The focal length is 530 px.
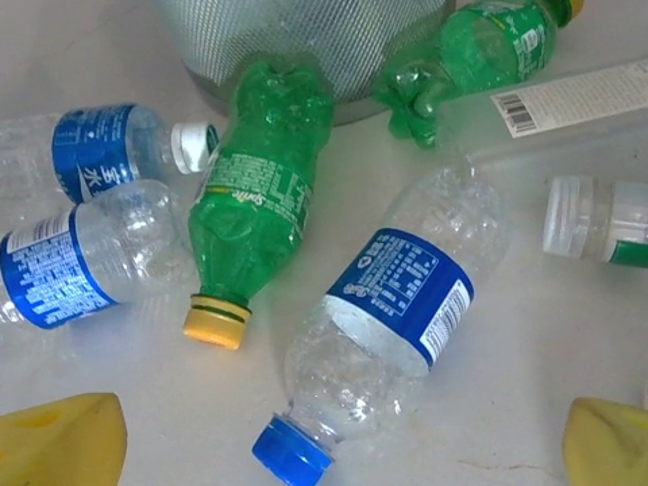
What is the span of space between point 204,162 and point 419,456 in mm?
201

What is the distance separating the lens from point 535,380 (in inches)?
9.56

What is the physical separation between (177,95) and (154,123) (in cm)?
10.2

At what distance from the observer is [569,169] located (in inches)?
10.37

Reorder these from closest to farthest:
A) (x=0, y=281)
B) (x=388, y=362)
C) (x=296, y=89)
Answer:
(x=388, y=362)
(x=0, y=281)
(x=296, y=89)

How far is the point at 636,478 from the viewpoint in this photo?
0.07 metres

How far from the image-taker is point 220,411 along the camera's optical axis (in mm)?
260

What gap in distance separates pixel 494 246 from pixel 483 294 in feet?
0.12

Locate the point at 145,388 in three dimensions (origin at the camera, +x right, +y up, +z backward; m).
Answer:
(-0.091, -0.074, -0.274)

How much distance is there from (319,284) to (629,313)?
0.513ft

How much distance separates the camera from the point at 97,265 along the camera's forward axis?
264 mm

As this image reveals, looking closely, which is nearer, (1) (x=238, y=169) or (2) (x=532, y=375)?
(2) (x=532, y=375)

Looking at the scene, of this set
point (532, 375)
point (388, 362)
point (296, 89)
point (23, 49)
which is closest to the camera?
point (388, 362)

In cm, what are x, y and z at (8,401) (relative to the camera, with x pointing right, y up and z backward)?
(-16.6, -8.4, -28.3)

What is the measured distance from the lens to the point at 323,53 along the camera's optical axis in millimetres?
314

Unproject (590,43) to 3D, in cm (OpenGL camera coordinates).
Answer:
(19.2, 14.3, -37.1)

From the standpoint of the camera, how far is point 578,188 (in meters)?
0.25

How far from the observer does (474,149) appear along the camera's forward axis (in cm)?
25.9

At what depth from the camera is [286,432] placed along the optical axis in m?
0.21

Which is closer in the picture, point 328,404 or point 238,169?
point 328,404

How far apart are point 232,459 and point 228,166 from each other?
0.14m

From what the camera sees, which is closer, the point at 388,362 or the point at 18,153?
the point at 388,362

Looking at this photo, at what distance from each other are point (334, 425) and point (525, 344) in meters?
0.10
